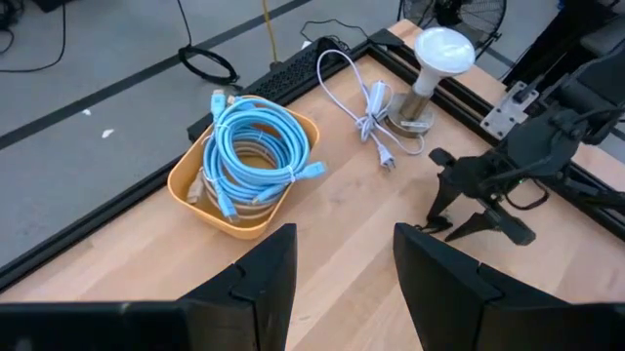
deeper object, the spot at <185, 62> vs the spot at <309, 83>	the spot at <185, 62>
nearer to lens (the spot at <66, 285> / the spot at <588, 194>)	the spot at <66, 285>
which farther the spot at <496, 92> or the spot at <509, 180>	the spot at <496, 92>
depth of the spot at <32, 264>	40 cm
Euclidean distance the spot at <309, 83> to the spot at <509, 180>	38 cm
